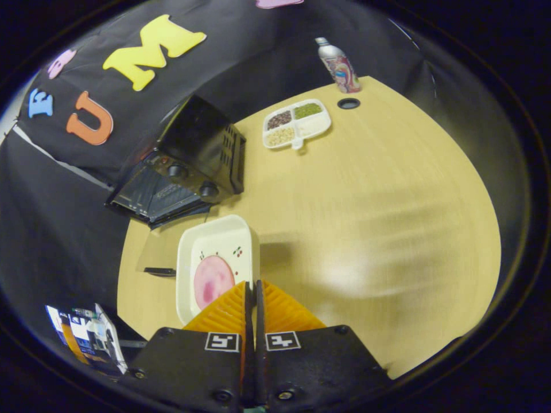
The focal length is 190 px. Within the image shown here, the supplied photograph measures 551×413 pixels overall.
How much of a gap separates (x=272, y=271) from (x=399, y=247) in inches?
7.28

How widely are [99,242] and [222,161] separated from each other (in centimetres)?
110.9

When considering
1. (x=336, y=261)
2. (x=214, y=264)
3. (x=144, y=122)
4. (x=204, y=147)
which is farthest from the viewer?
(x=144, y=122)

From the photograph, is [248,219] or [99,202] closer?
[248,219]

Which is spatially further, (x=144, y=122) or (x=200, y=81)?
(x=144, y=122)

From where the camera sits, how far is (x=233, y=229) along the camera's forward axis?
0.18 m

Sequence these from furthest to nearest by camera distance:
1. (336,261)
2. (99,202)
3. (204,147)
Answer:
(99,202) > (204,147) > (336,261)

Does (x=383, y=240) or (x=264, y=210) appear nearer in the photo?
(x=383, y=240)

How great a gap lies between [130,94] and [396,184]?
31.53 inches

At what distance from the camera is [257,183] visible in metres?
0.37

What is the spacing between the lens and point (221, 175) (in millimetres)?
323

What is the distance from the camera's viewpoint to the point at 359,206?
0.24 meters

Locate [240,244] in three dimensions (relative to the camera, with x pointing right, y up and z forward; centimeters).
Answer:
(-3.4, -4.2, 17.5)

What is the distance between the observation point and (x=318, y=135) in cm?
33.5

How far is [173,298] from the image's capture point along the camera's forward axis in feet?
1.14

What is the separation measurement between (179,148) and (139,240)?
0.58 metres

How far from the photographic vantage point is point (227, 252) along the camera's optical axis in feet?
0.59

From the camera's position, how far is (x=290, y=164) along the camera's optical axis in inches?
13.61

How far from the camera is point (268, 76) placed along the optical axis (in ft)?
1.44

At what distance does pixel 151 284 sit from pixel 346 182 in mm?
590

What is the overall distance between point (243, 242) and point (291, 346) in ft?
0.41

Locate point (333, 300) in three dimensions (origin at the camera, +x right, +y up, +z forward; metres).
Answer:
(0.079, -0.135, 0.201)

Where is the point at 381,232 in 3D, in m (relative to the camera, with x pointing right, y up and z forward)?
(0.142, -0.036, 0.213)
